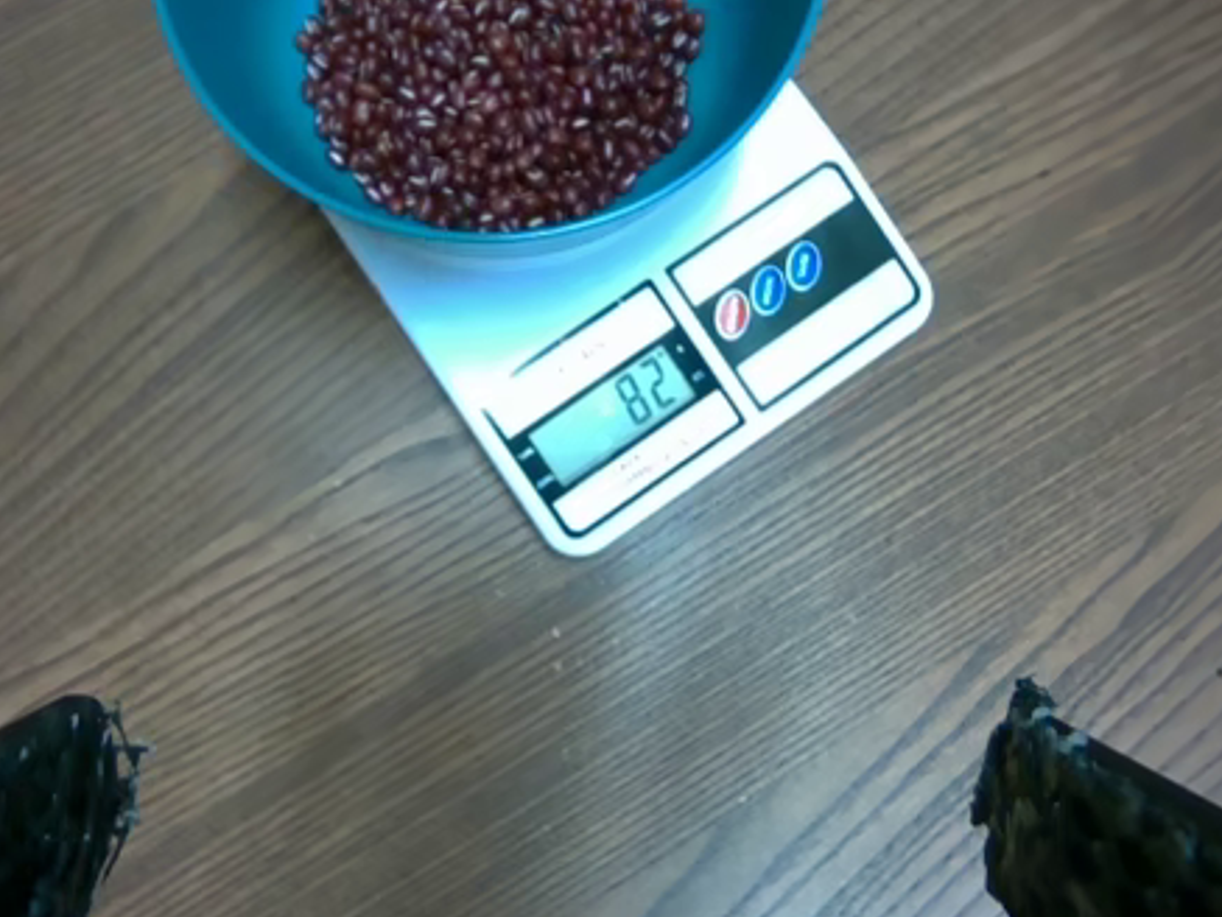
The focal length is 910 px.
### What would the display at column 644, row 395 measure tip to tip?
Approx. 5.2 centimetres.

### The display at column 644, row 395 is how far from the camera?
Approx. 29.0 centimetres.

### the display at column 644, row 395 how wide
Approx. 2.1 centimetres.

### What's the depth of the scale in this frame?
Approx. 29.0 centimetres.

